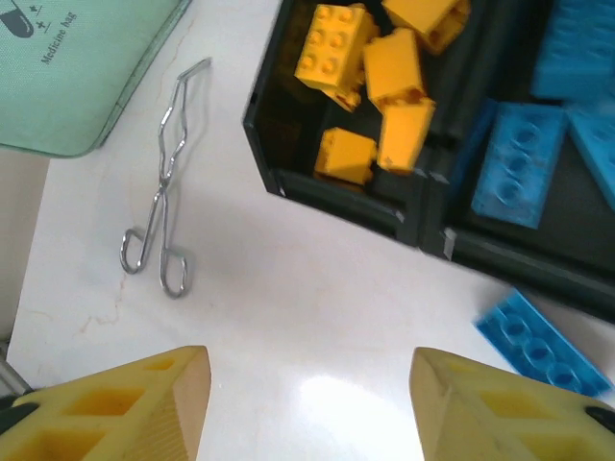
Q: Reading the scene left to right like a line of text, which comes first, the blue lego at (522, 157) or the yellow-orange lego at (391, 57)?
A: the yellow-orange lego
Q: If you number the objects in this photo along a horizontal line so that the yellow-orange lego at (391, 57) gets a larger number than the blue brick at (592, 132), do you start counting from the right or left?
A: right
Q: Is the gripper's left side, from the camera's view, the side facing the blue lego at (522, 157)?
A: no
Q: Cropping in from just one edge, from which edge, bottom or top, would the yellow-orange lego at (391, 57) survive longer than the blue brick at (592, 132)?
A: bottom
